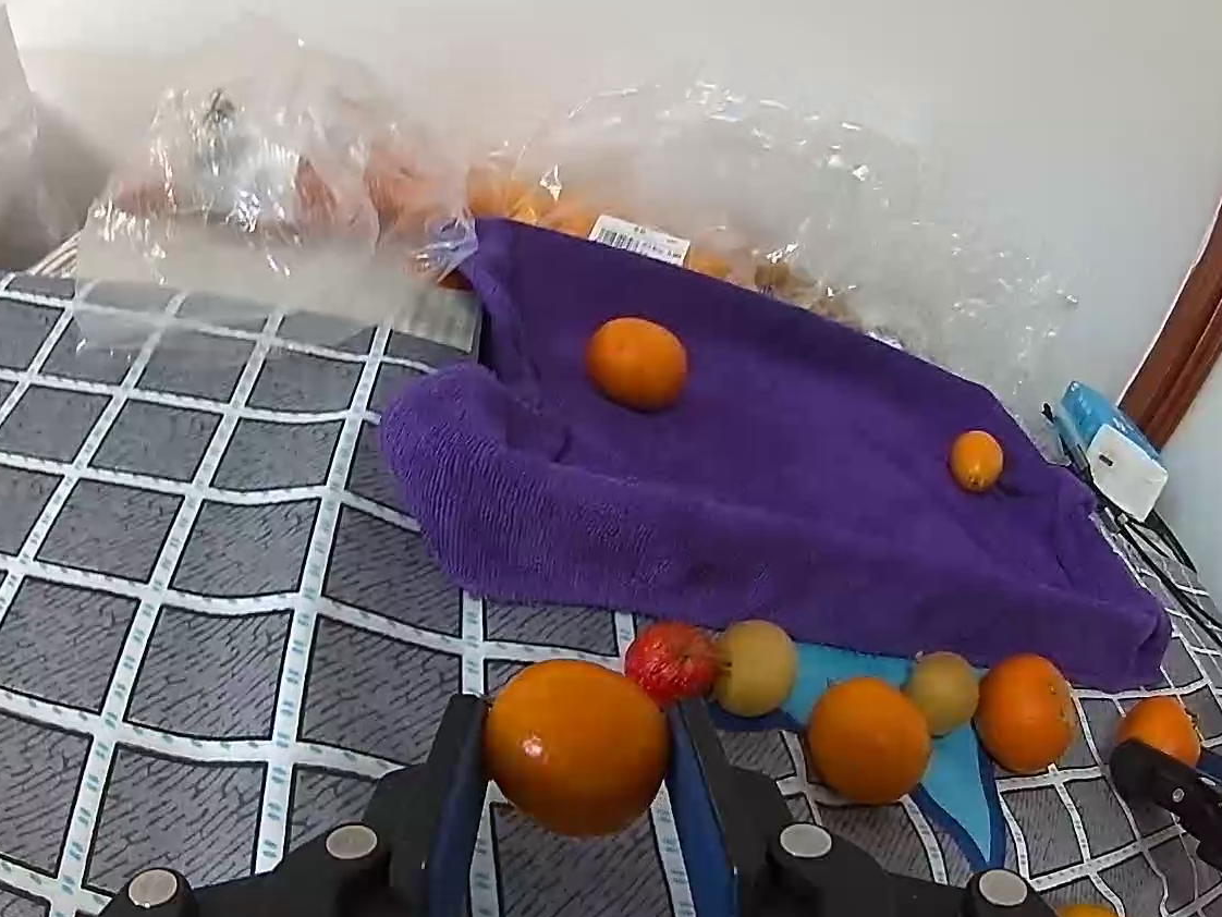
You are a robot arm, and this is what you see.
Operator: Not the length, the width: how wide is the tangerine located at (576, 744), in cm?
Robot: 3.0 centimeters
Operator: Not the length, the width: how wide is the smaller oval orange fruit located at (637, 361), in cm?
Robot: 4.0 centimeters
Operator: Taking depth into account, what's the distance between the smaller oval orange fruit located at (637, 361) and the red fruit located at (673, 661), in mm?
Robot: 131 millimeters
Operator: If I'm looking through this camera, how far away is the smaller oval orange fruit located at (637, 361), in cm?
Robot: 24.6 centimeters
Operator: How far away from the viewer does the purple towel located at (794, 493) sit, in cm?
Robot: 25.3 centimeters
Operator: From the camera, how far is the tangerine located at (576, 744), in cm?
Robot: 10.0 centimeters
